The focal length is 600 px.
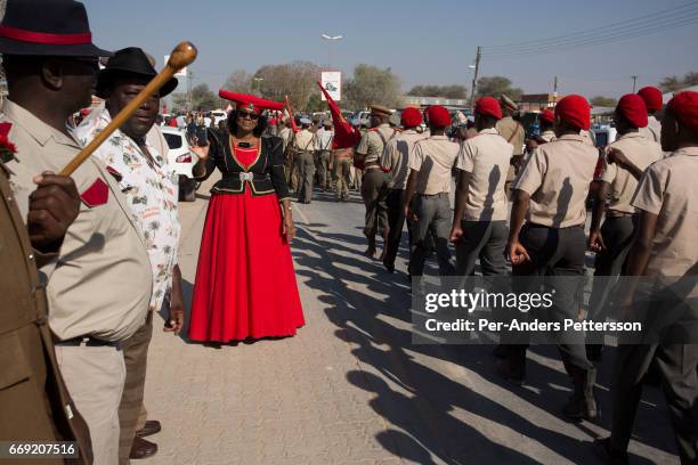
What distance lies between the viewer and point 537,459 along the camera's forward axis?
3578 millimetres

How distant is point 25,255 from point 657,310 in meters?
2.90

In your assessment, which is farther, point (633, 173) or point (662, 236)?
point (633, 173)

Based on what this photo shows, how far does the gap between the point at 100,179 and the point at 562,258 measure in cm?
336

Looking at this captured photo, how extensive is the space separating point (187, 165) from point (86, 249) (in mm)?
13105

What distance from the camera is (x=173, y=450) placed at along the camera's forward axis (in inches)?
140

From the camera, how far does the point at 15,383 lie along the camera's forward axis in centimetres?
144

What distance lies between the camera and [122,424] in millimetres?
2965

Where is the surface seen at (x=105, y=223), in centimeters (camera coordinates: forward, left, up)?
(189, 77, 3)

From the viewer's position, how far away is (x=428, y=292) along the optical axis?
7.10 m

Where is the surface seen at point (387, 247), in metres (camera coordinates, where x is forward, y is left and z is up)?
(8.02, -0.51, -0.21)

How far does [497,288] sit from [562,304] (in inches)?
50.5

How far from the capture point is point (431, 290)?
23.6 feet

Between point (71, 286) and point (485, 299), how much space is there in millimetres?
5086

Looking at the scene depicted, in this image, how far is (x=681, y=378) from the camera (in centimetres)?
296

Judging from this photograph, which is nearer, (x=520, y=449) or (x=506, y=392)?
(x=520, y=449)

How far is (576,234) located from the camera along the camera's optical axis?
4.30m

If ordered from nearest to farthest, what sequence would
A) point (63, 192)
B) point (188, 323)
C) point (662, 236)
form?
point (63, 192) → point (662, 236) → point (188, 323)

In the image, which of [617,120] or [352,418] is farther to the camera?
[617,120]

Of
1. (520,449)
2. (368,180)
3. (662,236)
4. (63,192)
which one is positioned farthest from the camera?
(368,180)

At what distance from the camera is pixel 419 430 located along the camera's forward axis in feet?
12.7

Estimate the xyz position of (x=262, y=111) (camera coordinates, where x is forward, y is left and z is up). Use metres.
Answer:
(5.27, 0.76, 1.07)

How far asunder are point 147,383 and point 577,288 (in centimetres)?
324
